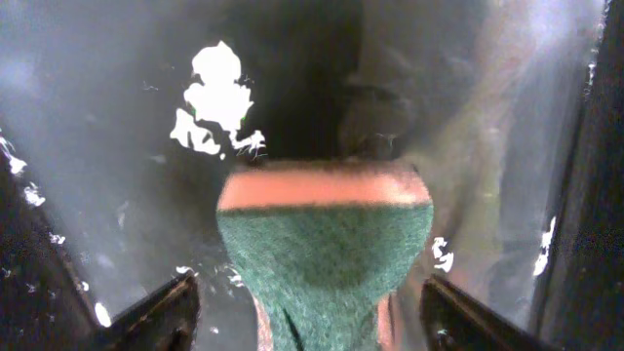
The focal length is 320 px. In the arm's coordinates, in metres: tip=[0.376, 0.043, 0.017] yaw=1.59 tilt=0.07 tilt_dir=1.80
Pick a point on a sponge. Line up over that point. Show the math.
Sponge: at (322, 243)
Where the gripper would land: (308, 290)
Gap right in the image ~ 0.003 m
Gap up in the image ~ 0.024 m
Image right, in the arm's axes = (cos(yaw), sin(yaw)) = (cos(1.59), sin(1.59)) = (-0.019, 1.000)
Image up, in the arm's axes = (-sin(yaw), cos(yaw)) = (-1.000, -0.019)
Move = gap right * image right + gap up * image up = 0.003 * (-0.019, 1.000) + 0.024 * (-1.000, -0.019) = (-0.024, 0.003) m
Goal = tip + move = (0.376, 0.043) + (-0.024, 0.003) = (0.352, 0.046) m
Length of the move = sqrt((-0.024)**2 + 0.003**2) = 0.024 m
Lined up to begin with (within 0.02 m)? 0.024 >= 0.02, so no
